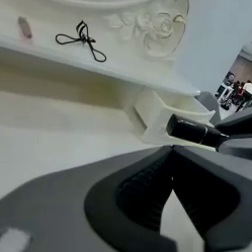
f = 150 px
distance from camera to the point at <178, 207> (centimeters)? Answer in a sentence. The camera is separated from the point at <178, 207> by 19.9 centimeters.
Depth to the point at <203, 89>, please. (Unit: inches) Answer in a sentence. Relative to the camera, the point at <203, 89> sits at a depth of 25.8 inches.
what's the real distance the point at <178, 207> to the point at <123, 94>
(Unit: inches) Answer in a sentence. The actual distance between the point at <178, 207> and the point at <123, 94> is close to 8.8 inches.
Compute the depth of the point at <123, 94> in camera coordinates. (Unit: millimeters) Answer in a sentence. Along the camera's viewing axis, the point at <123, 94> is 319 millimeters out.
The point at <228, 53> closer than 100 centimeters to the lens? Yes.
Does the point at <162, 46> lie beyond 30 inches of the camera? No.
